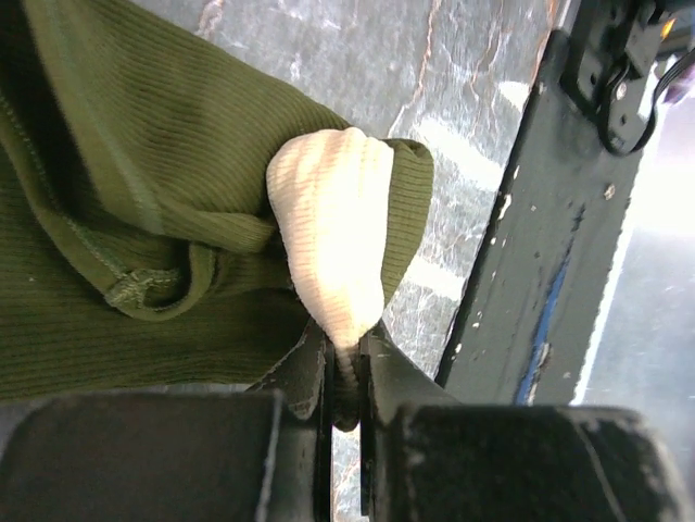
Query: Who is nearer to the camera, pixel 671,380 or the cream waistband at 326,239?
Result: the cream waistband at 326,239
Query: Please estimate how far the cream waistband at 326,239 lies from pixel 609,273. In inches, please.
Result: 9.1 inches
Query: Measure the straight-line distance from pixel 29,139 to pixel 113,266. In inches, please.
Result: 1.3 inches
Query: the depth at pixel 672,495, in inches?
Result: 1.2 inches
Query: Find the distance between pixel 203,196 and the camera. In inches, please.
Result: 4.0 inches
